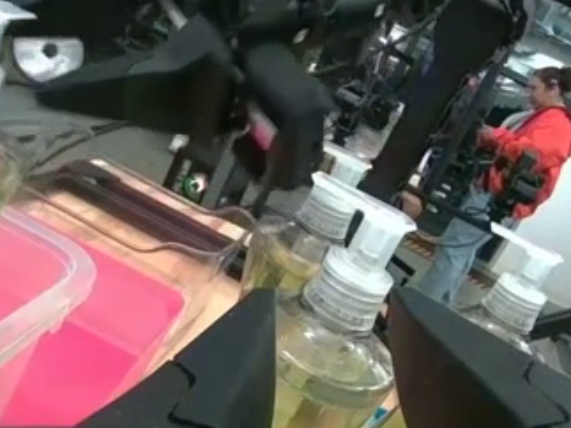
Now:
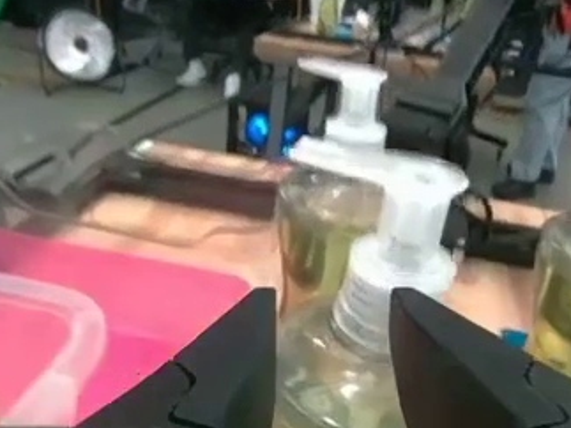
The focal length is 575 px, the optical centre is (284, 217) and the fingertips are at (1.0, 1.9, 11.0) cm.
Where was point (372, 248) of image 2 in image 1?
[342, 254]
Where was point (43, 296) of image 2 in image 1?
[51, 239]
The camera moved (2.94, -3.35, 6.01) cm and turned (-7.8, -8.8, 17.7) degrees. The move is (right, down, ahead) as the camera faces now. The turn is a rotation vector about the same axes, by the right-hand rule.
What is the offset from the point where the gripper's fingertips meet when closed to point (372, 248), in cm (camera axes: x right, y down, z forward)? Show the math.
In image 1: (342, 254)
Lens distortion: small
Without the rotation = (342, 254) rotated by (7.8, 8.8, -17.7) degrees = (429, 143)
Shift in y = 143 - 248 = -105 px
Pixels from centre = 143 - 217 = -74 px
Depth = (focal length * move down - pixels from centre * move ahead) / shift = (575 * (-3.35) - (-74) * 6.01) / (-105) = (-1926.25 - (-444.74)) / (-105) = -1481.51 / (-105) = 14.1 cm
Right of the camera = (x - centre x) * depth / focal length = (372 - 284) * 14.1 / 575 = 2.2 cm
Down from the camera = (y - centre y) * depth / focal length = (248 - 217) * 14.1 / 575 = 0.8 cm
Offset = (right, down, depth) - fingertips = (2.2, 0.8, 14.1) - (1.0, 1.9, 11.0) = (1.2, -1.1, 3.1) cm
If I closed now, would that point be between the fingertips? no
